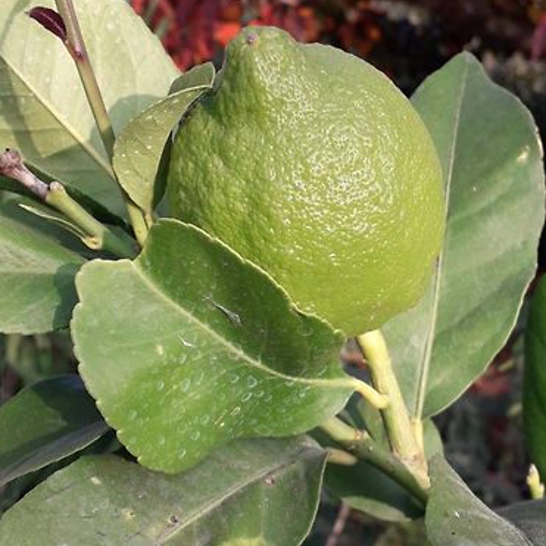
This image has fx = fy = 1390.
Prompt: So which is larger, the fruit stem at pixel 395,406 or else the green leaf at pixel 473,236?
Response: The green leaf

Prompt: the fruit stem at pixel 395,406 how wide
Response: 0.6 centimeters

Prompt: distance from camera to the green leaf at pixel 473,236?
Response: 39.4 centimeters

Prompt: I'm about to grab the green lemon. How wide is it?
Response: 6.4 centimeters

